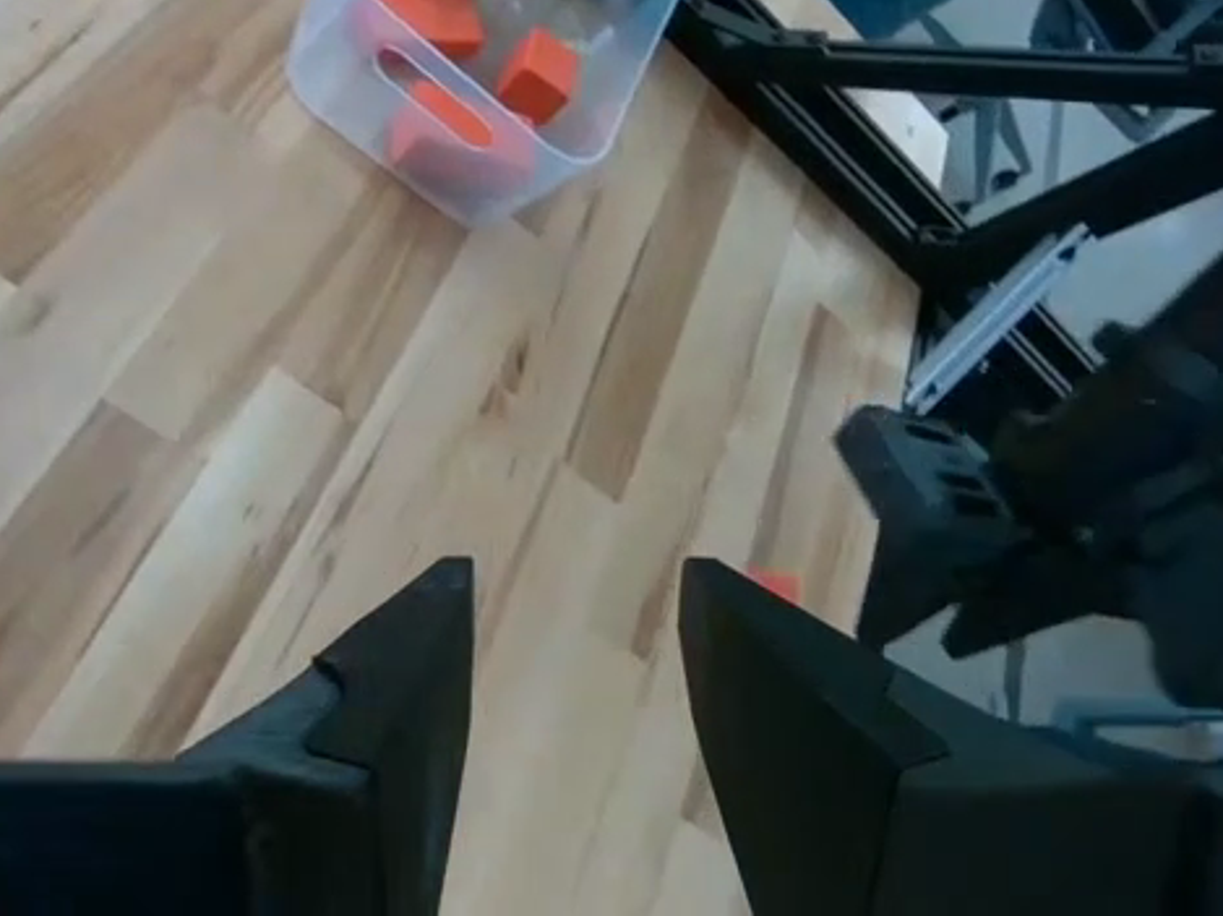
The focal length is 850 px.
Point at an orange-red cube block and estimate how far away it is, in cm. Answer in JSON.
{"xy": [541, 71], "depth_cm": 42.4}
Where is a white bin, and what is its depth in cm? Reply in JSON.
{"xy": [348, 92], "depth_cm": 36.3}
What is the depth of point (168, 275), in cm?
33.0
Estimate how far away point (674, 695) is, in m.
0.410
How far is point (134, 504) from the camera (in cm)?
30.4
